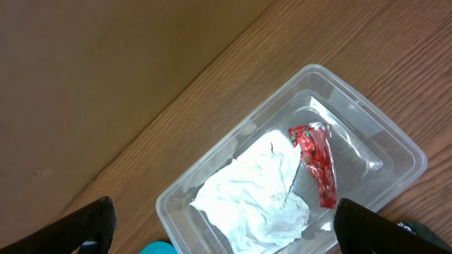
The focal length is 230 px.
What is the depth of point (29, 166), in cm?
37.7
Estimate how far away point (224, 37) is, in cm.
45.5
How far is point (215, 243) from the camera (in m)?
0.40
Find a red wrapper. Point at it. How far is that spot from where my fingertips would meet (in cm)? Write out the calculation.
Where the fingertips would meet: at (223, 209), depth ≈ 9.5 cm
Red wrapper: at (309, 135), depth ≈ 37.0 cm
Ahead = object depth - fingertip depth = 37.0 - 9.5 = 27.5 cm
Right of the fingertips ≈ 13.8 cm
Down from the fingertips ≈ -1.9 cm
Total distance = √(ahead² + right² + down²) = √(27.5² + 13.8² + (-1.9)²) = 30.8 cm
